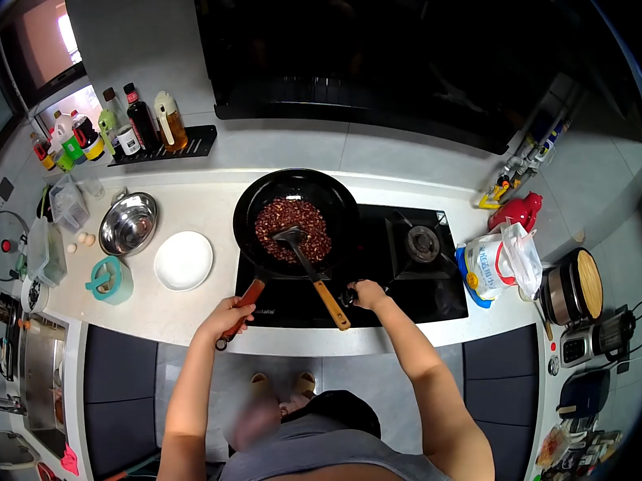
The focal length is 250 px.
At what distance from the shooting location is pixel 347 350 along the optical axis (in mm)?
640

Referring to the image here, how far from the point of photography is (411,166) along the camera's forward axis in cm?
85.5

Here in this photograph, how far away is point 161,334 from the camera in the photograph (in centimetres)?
57.8

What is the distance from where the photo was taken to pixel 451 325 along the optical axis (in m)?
0.728

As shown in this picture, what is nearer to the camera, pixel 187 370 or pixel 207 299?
pixel 187 370

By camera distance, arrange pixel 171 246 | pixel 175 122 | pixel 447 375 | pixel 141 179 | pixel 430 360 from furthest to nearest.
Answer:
pixel 141 179
pixel 171 246
pixel 175 122
pixel 430 360
pixel 447 375

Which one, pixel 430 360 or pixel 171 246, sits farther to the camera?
pixel 171 246

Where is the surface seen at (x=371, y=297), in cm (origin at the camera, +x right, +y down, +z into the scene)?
(11.8, 13.2, 55.9)

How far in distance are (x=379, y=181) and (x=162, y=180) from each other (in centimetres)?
85.1

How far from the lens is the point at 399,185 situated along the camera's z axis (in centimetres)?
93.7

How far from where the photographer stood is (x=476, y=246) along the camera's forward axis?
71.0 cm

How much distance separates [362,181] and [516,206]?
0.688 metres

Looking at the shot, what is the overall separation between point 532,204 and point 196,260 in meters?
1.254

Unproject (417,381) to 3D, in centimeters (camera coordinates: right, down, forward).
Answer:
(18.3, 25.5, 37.4)

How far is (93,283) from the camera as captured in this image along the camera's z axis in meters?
0.522

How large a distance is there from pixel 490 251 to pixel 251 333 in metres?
0.766

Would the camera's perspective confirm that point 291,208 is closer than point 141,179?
Yes

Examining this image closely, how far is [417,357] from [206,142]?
764 millimetres

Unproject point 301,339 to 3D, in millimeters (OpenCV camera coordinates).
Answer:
(-51, 269, 630)

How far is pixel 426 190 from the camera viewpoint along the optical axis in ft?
3.126

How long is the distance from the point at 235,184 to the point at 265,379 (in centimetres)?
103.6

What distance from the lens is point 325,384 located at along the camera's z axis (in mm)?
1300

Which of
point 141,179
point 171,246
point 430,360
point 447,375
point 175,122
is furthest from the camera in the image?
point 141,179
